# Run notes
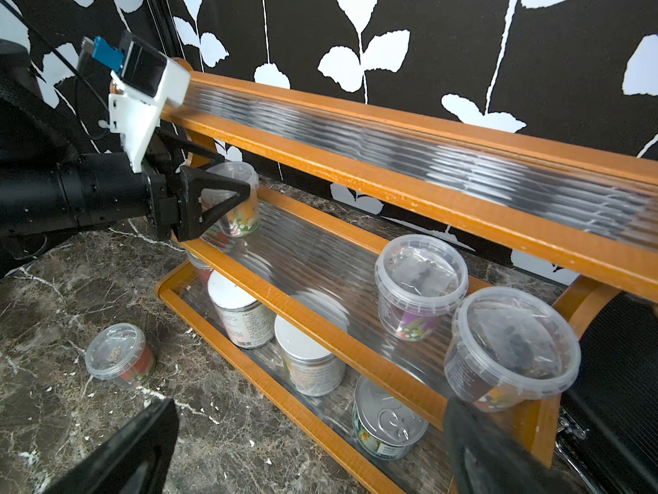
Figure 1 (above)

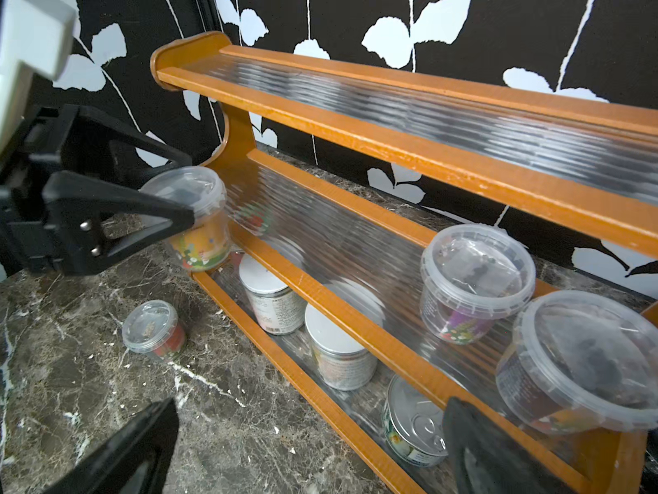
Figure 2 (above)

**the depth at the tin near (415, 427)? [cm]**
~25.9 centimetres

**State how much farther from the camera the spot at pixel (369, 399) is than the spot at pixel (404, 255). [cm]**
~5.2 centimetres

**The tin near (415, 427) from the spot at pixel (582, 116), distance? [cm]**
~24.9 centimetres

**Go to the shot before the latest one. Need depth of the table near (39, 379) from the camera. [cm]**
~37.2 centimetres

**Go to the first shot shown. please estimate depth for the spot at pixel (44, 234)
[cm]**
~19.7 centimetres

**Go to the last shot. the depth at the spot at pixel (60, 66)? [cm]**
~12.9 centimetres

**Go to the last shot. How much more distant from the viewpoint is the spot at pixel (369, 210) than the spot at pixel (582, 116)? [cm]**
~16.1 centimetres

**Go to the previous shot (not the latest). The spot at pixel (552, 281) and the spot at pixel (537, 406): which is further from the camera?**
the spot at pixel (552, 281)

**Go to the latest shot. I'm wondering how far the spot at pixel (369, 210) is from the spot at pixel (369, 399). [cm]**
~21.6 centimetres

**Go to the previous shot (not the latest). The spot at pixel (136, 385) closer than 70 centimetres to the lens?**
yes

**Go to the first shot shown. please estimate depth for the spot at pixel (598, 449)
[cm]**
~29.9 centimetres

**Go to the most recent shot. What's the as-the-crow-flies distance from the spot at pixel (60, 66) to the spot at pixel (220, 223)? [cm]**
~12.2 centimetres

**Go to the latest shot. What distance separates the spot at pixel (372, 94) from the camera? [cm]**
~22.1 centimetres

